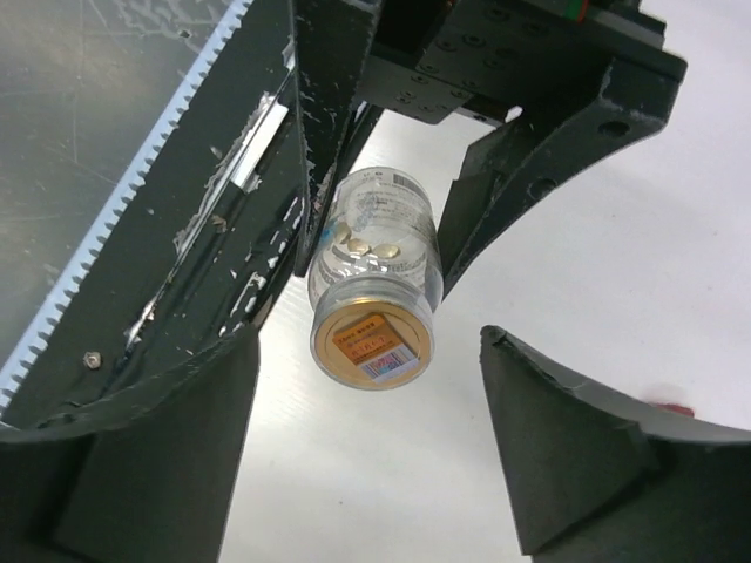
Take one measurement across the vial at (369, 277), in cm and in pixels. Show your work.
Real size ≈ 4.7 cm
Opposite edges: (309, 277), (441, 277)
Apparent size = 441 - 309 = 132 px
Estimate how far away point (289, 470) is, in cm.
31.2
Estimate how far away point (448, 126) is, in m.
0.344
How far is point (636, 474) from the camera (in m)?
0.063
